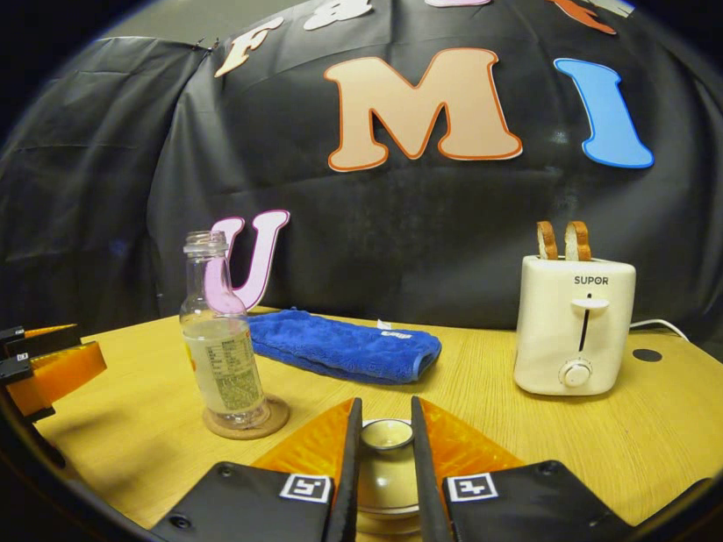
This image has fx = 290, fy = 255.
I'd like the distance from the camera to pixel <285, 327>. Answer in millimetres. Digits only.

483

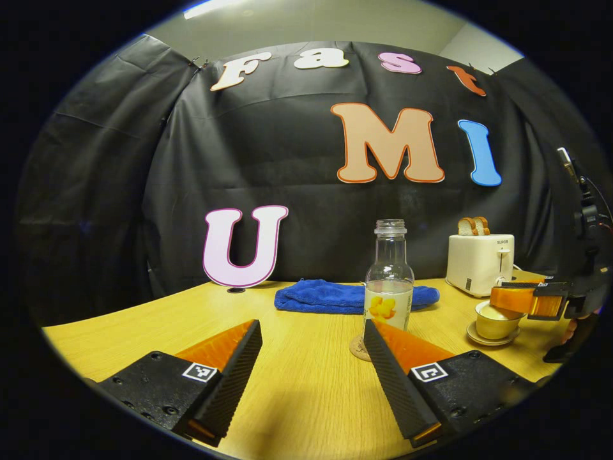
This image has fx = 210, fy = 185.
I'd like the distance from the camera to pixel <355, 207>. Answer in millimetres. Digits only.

655

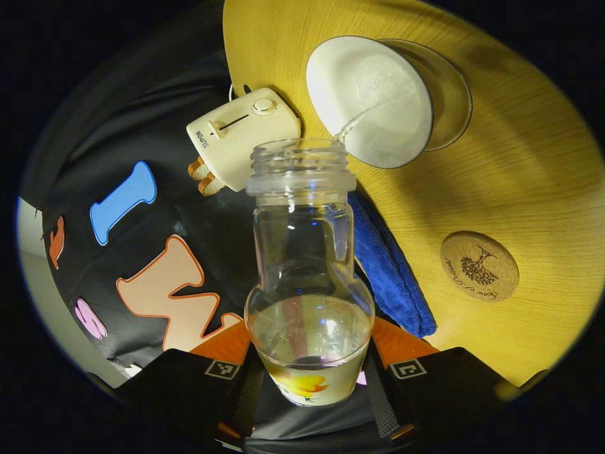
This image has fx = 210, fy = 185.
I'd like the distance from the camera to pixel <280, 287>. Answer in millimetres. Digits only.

82

